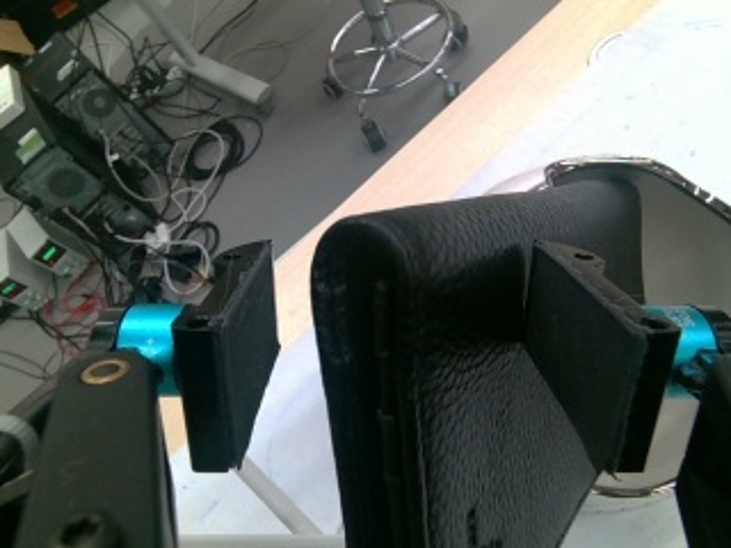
The picture puts the point at (231,144) at a depth of 1.41 meters.
Of the point at (485,384) and the point at (74,138), the more remote from the camera is the point at (74,138).
The range from the camera to the point at (453,423) is 0.09 meters.
Judging by eye, the point at (284,286) is 0.37 meters from the camera.
The point at (99,165) sits 1.25 meters from the camera.
In camera coordinates, the point at (67,129) has a depth of 1.23 meters.
